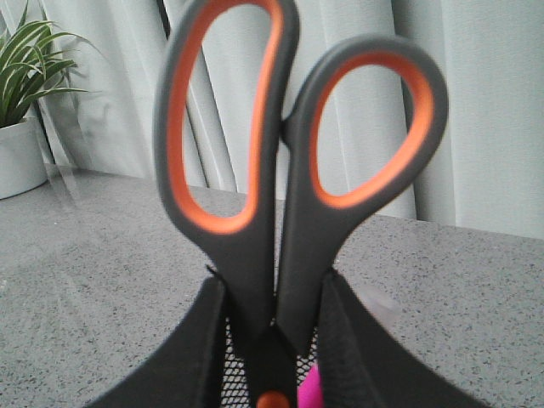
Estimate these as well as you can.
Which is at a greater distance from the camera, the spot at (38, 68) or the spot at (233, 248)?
The spot at (38, 68)
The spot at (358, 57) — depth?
Approximately 0.100 m
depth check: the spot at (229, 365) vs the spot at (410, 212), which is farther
The spot at (410, 212)
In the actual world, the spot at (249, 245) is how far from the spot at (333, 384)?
Approximately 0.037 m
